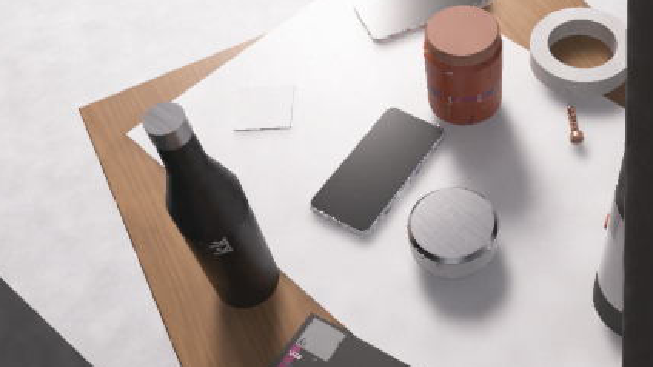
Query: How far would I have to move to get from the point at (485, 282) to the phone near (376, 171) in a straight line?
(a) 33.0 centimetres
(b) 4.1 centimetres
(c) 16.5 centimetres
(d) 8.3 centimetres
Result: (c) 16.5 centimetres
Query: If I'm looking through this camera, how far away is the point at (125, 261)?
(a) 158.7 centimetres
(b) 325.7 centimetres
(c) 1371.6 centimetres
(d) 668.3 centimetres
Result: (a) 158.7 centimetres
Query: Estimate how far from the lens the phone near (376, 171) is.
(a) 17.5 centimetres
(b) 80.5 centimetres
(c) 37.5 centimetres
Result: (b) 80.5 centimetres
